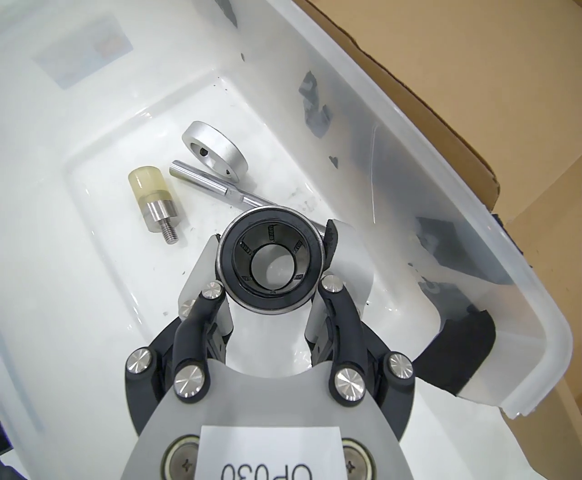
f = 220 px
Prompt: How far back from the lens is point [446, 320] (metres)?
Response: approximately 0.117m

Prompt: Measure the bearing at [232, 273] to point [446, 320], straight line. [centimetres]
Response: approximately 12.1cm

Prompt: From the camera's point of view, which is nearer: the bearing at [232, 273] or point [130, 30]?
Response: the bearing at [232, 273]

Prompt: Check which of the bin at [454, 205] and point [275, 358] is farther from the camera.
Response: point [275, 358]

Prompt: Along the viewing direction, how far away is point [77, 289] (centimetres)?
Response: approximately 17.2cm

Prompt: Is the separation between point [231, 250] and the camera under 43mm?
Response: no

